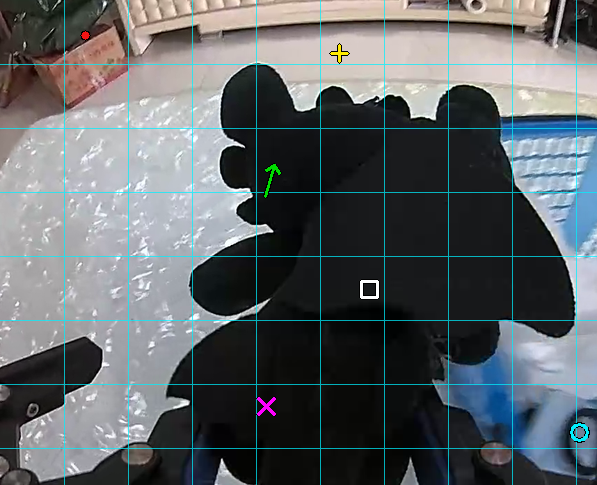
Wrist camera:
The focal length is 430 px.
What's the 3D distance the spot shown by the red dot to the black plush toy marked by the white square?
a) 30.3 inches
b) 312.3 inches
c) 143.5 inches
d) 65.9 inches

d

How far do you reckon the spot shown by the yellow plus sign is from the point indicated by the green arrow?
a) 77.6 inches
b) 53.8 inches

b

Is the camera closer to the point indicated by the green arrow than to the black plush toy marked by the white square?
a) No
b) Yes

a

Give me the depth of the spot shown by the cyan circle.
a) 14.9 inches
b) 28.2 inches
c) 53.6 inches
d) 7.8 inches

d

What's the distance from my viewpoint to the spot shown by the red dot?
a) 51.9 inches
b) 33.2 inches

a

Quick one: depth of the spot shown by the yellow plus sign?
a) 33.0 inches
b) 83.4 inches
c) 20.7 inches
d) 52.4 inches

d

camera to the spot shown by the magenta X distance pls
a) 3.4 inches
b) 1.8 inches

a

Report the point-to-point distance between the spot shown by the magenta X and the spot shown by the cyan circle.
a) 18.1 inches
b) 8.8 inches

b

